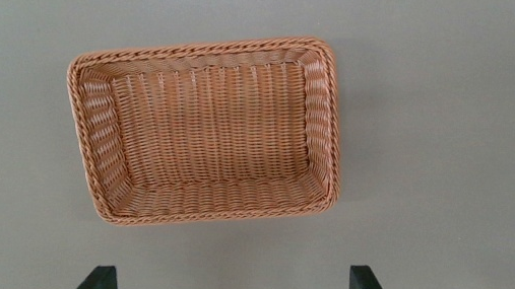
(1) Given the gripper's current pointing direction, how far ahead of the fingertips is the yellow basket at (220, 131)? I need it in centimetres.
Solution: Looks like 41.8 centimetres.
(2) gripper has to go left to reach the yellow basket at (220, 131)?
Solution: yes
